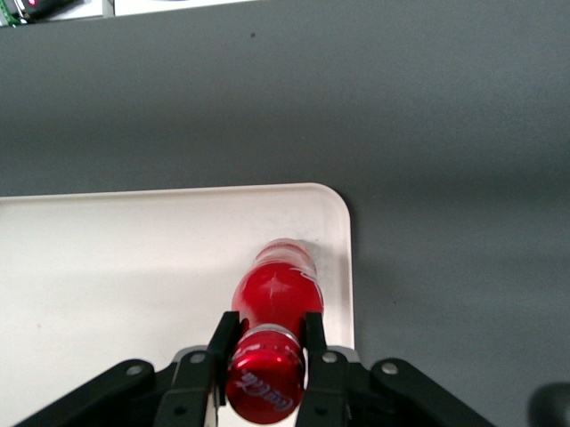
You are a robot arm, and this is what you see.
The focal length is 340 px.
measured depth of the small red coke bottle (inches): 6.0
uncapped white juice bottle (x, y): not in frame
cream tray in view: 1
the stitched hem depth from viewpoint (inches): not visible
